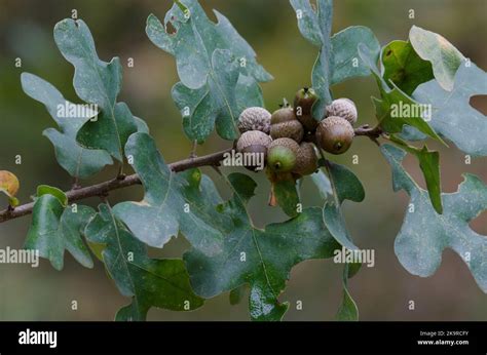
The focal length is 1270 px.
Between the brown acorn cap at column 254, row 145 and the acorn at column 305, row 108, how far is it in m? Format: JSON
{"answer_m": 0.024}
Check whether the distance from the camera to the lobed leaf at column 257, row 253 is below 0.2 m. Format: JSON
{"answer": false}
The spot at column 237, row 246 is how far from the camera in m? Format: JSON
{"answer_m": 0.490}
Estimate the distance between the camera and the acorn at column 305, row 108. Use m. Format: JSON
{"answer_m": 0.482}
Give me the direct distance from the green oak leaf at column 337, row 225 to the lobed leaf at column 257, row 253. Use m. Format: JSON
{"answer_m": 0.037}
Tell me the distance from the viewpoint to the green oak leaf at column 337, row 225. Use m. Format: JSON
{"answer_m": 0.472}
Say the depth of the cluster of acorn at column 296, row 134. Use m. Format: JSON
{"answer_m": 0.479}
